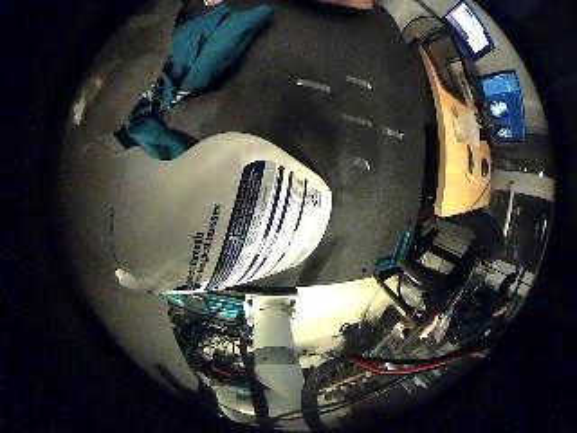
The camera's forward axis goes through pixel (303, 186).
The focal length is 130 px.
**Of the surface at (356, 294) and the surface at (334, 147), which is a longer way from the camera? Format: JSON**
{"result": "surface at (356, 294)"}

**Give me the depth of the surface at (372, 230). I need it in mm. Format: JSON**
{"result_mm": 214}

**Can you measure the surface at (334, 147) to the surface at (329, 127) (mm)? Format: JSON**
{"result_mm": 30}

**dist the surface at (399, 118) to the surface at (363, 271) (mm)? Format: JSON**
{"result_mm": 301}

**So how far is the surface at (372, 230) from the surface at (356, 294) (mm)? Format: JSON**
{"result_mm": 1608}

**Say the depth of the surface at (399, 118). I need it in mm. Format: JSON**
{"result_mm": 210}

